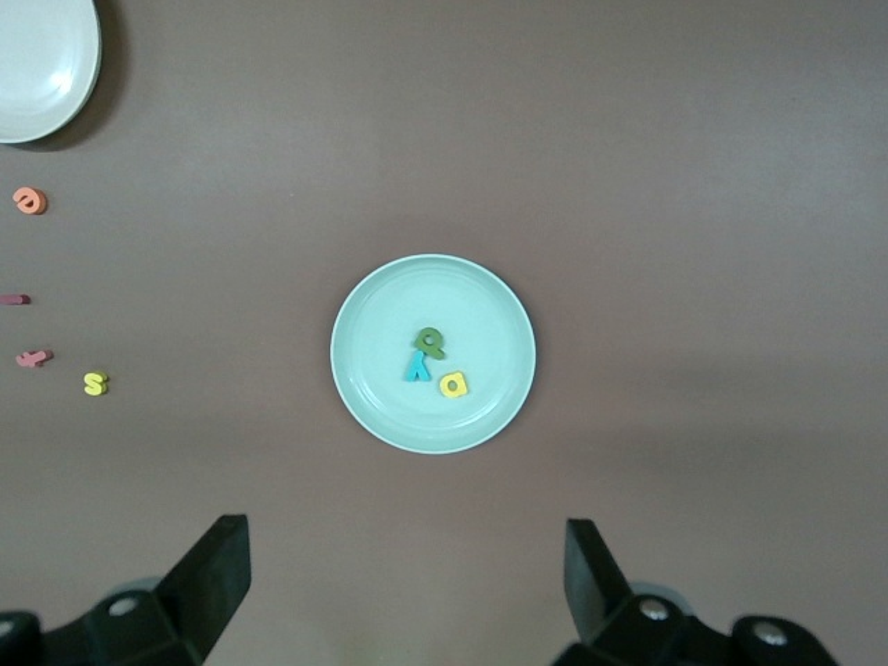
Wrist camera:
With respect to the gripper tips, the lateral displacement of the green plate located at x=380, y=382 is 0.053 m to the left.
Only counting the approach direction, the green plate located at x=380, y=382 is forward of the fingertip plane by 0.383 m.
